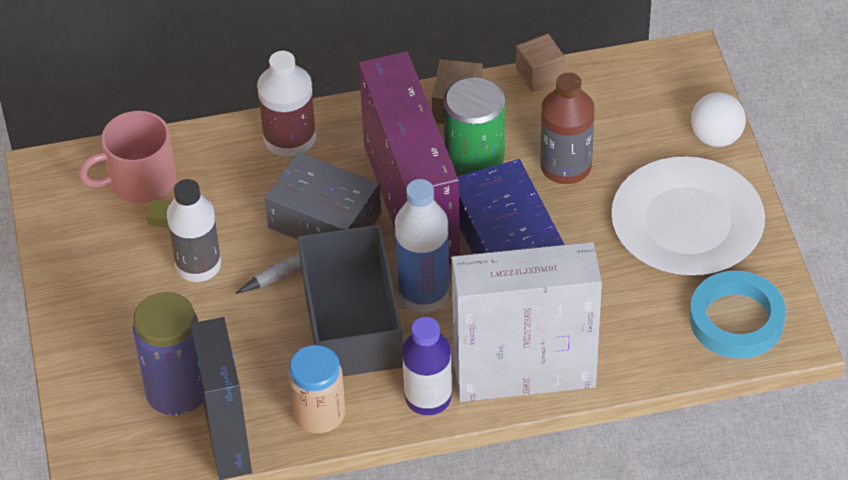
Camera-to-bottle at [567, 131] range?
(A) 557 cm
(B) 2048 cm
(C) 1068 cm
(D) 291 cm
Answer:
(D) 291 cm
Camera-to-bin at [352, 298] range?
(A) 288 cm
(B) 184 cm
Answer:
(A) 288 cm
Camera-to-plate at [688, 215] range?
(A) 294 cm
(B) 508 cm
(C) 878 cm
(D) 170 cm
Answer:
(A) 294 cm
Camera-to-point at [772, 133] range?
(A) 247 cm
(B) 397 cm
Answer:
(B) 397 cm
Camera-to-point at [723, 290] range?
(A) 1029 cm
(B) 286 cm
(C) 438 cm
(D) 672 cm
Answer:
(B) 286 cm
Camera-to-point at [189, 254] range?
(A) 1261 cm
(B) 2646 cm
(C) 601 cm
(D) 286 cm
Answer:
(D) 286 cm
